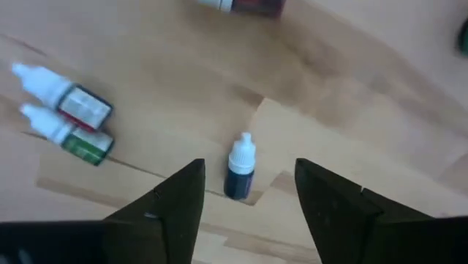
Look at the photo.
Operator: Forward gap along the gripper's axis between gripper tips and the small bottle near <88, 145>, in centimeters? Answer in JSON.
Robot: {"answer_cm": 2.9}
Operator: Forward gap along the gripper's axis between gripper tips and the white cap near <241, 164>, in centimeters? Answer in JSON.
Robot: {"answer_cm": 4.5}
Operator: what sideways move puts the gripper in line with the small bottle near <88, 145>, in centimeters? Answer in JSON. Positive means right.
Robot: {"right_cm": -9.4}
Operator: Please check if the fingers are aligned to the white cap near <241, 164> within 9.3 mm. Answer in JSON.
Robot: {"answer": false}
